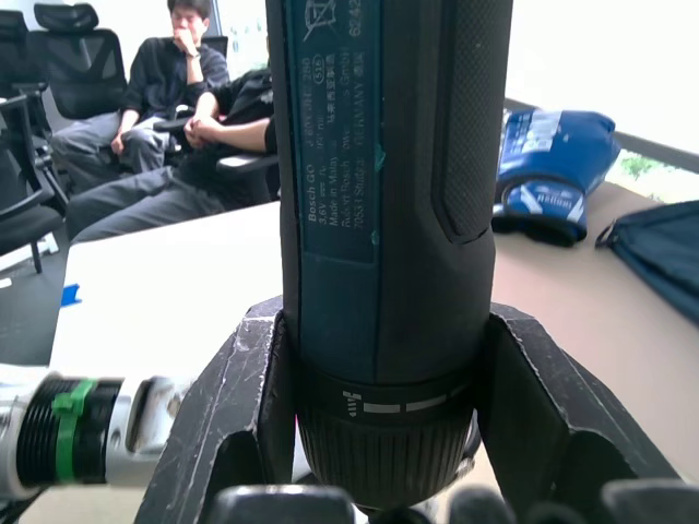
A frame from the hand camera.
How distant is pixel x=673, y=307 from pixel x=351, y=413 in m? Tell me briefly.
Going straight from pixel x=351, y=413 to pixel x=673, y=307 covers 0.464 metres.
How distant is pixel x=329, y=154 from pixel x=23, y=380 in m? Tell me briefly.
Going straight from pixel x=23, y=380 to pixel x=329, y=154 covers 0.254 metres.
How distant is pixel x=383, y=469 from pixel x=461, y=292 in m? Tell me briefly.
Going straight from pixel x=461, y=292 to pixel x=383, y=469 covers 0.039 metres.
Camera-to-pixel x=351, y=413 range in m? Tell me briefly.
The distance between the lens and pixel x=351, y=413 is 0.077 metres.
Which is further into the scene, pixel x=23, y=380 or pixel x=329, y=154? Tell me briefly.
Of the two, pixel x=23, y=380 and pixel x=329, y=154, the farther is pixel x=23, y=380.
